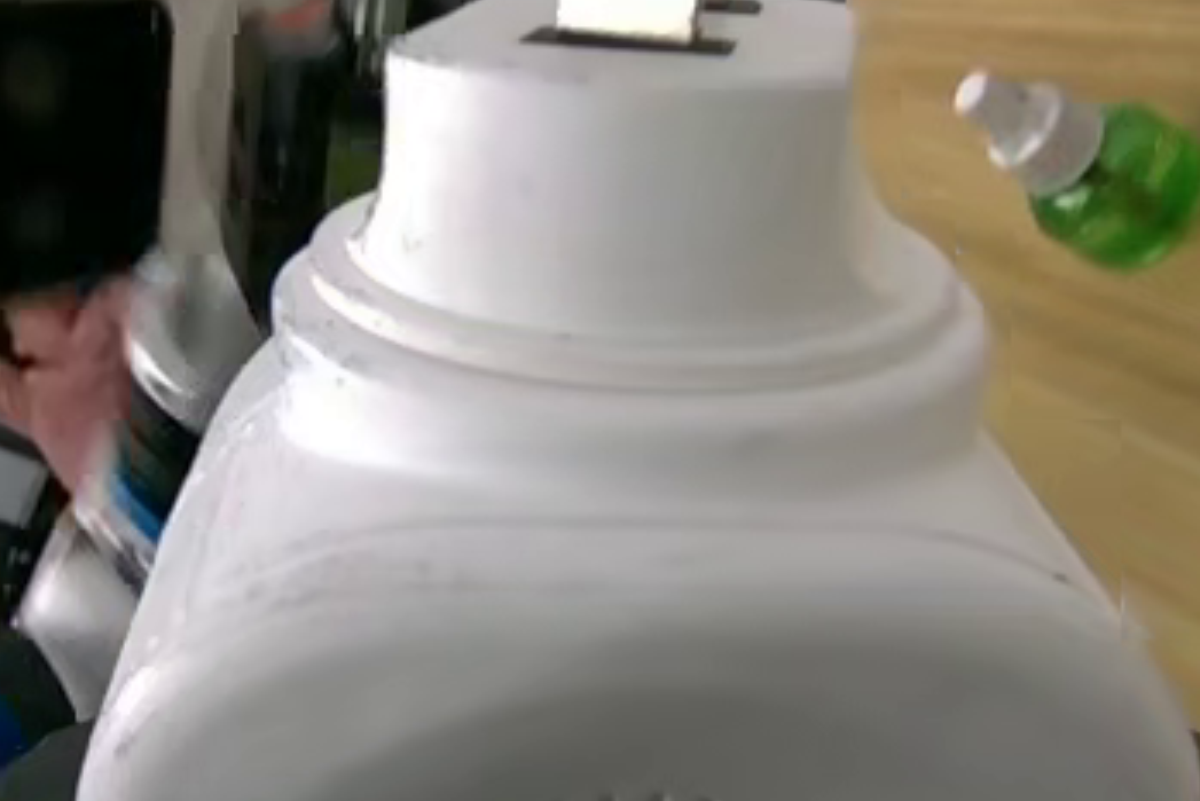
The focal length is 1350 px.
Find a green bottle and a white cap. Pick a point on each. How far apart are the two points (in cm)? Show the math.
Green bottle: pixel (1122, 180), depth ≈ 38.9 cm
White cap: pixel (1046, 135), depth ≈ 38.0 cm
Gap in the image plane ≈ 2.8 cm
Depth gap = 38.9 - 38.0 = 0.9 cm
Total distance = √(gap in the image plane² + depth gap²) = √(2.8² + 0.9²) = 2.9 cm
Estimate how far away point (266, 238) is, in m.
0.195
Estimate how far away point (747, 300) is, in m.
0.064
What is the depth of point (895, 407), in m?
0.064
